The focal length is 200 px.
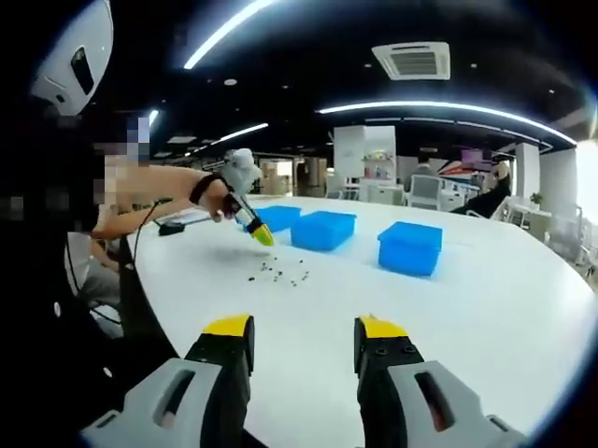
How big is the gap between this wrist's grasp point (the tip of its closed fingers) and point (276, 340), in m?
0.091

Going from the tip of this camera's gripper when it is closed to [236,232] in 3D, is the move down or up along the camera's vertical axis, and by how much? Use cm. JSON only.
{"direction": "up", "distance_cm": 3.8}

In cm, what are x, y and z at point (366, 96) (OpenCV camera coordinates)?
(115.1, -237.3, 287.1)

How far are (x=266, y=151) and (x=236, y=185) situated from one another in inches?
178.23

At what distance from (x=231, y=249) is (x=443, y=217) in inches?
35.13

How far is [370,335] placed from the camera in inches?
3.29

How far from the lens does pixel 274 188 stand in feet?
14.908

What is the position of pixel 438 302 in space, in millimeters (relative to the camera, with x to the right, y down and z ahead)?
(191, 107, 215)

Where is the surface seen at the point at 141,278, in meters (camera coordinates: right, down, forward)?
(-0.307, 0.098, 0.271)

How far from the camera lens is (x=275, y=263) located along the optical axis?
365mm

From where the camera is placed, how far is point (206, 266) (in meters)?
0.342

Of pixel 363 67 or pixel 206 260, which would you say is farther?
pixel 363 67

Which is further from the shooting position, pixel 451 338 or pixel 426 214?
pixel 426 214

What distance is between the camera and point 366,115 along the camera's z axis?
158.13 inches

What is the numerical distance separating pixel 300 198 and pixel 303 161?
3299 mm

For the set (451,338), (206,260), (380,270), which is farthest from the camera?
(206,260)

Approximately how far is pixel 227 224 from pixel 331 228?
0.415 meters

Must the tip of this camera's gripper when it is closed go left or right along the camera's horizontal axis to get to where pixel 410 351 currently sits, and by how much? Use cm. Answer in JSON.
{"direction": "right", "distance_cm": 3.6}

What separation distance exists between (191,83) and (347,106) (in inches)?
114.97

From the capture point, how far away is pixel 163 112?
2.784m

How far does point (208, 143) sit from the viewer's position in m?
4.425

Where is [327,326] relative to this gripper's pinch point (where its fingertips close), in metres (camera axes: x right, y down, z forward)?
(0.016, 0.057, 0.075)

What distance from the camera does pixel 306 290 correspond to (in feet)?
0.907

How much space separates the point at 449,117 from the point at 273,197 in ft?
15.038

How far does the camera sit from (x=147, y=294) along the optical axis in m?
0.228

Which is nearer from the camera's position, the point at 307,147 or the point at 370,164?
the point at 370,164

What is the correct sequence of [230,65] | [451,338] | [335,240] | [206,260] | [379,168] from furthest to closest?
[379,168]
[230,65]
[335,240]
[206,260]
[451,338]
